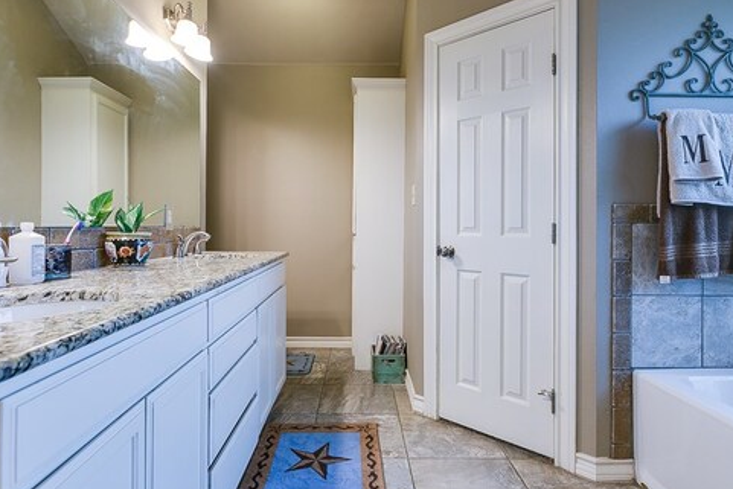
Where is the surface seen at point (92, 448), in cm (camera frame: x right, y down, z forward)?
(-46, 34, 70)

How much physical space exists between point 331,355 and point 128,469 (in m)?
2.48

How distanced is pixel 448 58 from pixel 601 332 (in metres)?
1.43

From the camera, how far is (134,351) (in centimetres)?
82

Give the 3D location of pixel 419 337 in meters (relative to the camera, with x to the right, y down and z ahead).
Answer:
(0.29, 0.50, 2.30)

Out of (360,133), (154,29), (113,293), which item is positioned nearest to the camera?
(113,293)

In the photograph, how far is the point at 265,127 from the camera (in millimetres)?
3368

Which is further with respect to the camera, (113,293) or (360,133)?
(360,133)

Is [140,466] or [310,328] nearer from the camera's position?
[140,466]

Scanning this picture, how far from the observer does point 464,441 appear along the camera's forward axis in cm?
197

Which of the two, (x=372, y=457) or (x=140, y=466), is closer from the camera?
(x=140, y=466)

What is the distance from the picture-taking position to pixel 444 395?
84.4 inches

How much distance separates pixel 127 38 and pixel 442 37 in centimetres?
145

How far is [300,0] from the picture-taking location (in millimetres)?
2843

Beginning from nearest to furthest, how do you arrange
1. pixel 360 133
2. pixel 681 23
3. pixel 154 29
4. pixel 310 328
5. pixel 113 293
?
pixel 113 293 → pixel 681 23 → pixel 154 29 → pixel 360 133 → pixel 310 328

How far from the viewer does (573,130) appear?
1655 millimetres

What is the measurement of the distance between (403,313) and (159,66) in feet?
6.64

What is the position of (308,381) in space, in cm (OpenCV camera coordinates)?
(-38, 87, 270)

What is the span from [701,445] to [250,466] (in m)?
1.62

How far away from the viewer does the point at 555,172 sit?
5.68 ft

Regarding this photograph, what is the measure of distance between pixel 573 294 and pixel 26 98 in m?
2.03

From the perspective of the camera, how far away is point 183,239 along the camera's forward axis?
2.17 metres

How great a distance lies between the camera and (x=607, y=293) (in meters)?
1.65
